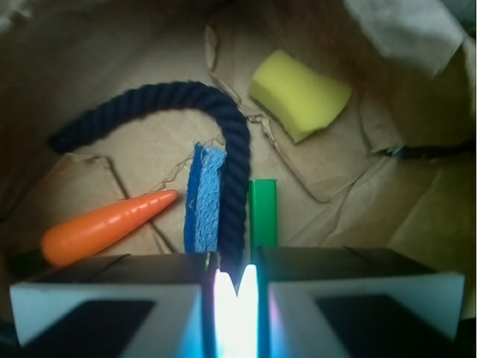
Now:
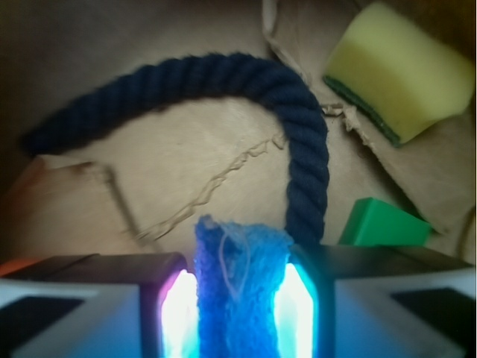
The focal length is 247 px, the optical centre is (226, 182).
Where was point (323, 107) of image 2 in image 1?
[248, 117]
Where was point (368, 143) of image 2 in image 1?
[273, 143]
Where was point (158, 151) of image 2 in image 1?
[141, 146]
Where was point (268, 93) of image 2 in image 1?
[211, 109]
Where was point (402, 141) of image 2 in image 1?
[295, 141]
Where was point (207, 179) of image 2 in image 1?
[174, 165]
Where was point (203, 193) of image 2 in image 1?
[171, 174]
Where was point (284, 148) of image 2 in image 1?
[224, 144]
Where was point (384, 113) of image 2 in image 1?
[284, 123]
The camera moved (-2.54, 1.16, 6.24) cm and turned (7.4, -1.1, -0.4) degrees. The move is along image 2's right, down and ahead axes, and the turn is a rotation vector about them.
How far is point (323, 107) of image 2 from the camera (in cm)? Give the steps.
Match in image 1: (248, 117)
Lens distortion: small
Without the rotation = (248, 117) rotated by (-7.4, 1.1, 0.4) degrees = (253, 150)
Disparity in x = 253 - 323 = -70 px
Pixels from centre = 253 - 226 = 27 px
Depth = (focal length * move right - pixels from centre * move ahead) / disparity = (247 * (-2.54) - 27 * 6.24) / (-70) = (-627.38 - 168.48) / (-70) = -795.86 / (-70) = 11.4 cm
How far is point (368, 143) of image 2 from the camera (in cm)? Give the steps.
Match in image 1: (273, 143)
Lens distortion: small
Without the rotation = (273, 143) rotated by (-7.4, 1.1, 0.4) degrees = (278, 175)
Disparity in x = 278 - 368 = -90 px
Pixels from centre = 278 - 226 = 52 px
Depth = (focal length * move right - pixels from centre * move ahead) / disparity = (247 * (-2.54) - 52 * 6.24) / (-90) = (-627.38 - 324.48) / (-90) = -951.86 / (-90) = 10.6 cm
